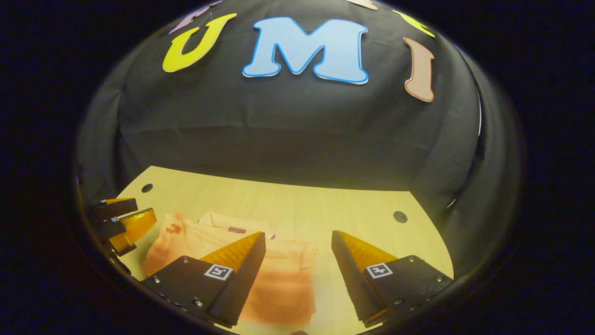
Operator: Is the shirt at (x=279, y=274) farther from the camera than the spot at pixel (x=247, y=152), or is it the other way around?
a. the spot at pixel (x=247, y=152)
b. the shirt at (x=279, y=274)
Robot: a
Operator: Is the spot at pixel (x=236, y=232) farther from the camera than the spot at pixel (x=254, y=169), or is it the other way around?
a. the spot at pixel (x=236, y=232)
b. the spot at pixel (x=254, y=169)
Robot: b
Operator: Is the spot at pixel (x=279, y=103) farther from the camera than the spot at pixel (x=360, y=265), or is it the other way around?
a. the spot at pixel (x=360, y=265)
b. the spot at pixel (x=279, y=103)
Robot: b
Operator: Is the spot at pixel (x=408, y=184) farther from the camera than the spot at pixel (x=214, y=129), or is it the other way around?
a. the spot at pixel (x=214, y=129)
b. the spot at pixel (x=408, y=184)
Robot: b
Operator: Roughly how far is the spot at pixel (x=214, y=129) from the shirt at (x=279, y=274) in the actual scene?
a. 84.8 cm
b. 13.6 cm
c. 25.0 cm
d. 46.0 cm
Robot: d
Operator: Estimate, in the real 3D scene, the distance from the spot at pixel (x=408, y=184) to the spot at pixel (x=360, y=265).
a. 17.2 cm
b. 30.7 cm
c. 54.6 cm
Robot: c
